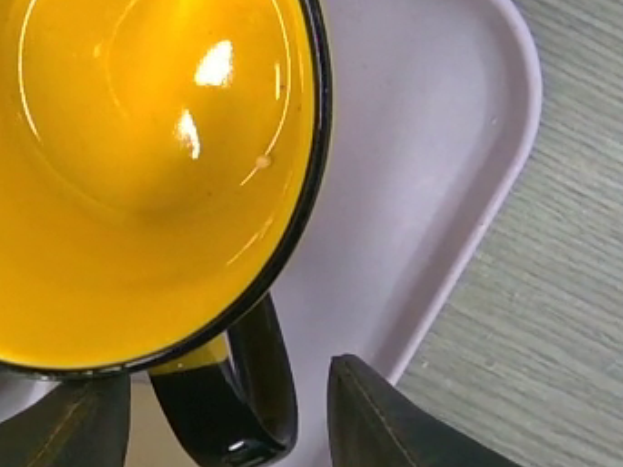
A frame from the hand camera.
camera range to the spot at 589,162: 19 cm
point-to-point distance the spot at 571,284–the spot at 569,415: 4 cm
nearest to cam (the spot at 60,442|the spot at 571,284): The spot at 60,442
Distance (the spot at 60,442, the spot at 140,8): 9 cm
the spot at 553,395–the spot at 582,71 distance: 9 cm
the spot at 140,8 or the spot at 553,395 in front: The spot at 140,8
